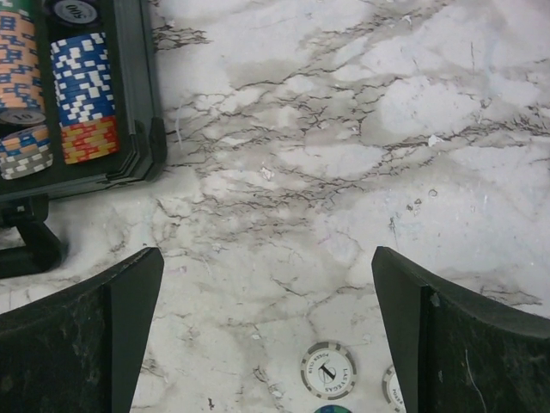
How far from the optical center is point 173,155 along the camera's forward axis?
0.300m

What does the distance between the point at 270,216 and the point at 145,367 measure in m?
0.160

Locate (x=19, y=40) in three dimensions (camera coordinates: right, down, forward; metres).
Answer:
(-0.176, -0.114, 0.257)

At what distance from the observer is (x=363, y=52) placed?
0.274 m

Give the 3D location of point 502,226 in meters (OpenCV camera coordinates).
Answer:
(0.156, 0.014, 0.252)

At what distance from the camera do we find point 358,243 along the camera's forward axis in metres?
0.270

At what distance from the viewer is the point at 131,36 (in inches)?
10.51

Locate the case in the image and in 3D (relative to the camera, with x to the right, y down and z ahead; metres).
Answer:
(143,146), at (-0.090, -0.041, 0.255)

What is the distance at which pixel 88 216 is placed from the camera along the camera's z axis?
0.314 meters

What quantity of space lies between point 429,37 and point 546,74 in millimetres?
82

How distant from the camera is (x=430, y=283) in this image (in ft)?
0.332

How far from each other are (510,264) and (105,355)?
255 mm

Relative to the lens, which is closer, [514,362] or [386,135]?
[514,362]

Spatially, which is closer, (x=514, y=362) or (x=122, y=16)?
(x=514, y=362)

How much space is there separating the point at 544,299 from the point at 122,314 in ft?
0.871

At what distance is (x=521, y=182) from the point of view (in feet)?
0.821

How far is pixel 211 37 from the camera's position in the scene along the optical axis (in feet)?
0.974

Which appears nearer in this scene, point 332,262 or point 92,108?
point 92,108
